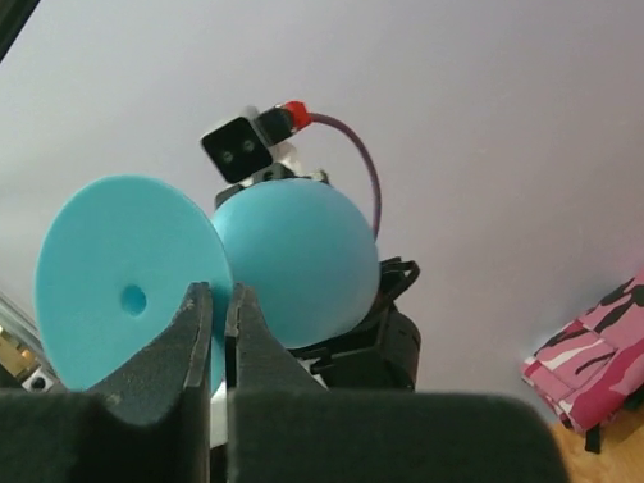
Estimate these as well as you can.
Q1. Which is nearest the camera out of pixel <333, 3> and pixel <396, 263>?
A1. pixel <396, 263>

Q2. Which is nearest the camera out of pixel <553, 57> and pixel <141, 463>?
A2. pixel <141, 463>

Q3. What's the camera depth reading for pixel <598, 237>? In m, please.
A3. 0.795 m

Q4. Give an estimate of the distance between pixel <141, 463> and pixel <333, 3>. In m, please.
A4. 0.762 m

